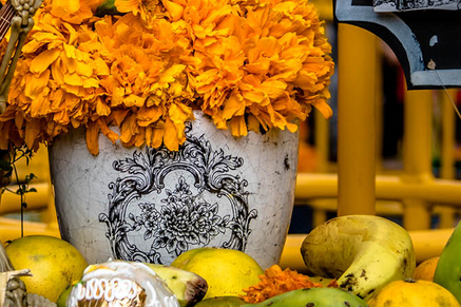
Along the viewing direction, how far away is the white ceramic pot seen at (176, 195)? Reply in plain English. Maybe 1.30m.
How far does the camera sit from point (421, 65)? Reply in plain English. It's roughly 1.40m from the lens.
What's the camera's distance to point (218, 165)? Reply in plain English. Roughly 1.30m.
